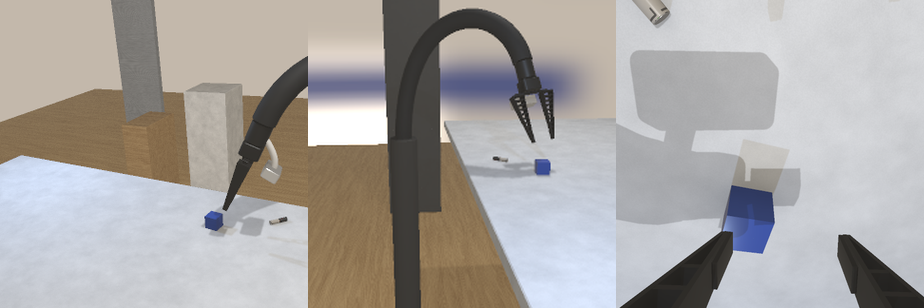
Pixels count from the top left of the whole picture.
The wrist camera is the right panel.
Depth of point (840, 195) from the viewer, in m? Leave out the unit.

0.193

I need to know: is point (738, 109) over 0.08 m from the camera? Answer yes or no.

Yes.

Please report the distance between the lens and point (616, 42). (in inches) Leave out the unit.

5.2

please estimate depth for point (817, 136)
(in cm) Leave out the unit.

16.5

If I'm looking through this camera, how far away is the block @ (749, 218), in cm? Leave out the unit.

15.7

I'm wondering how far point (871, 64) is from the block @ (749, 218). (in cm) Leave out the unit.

12.4

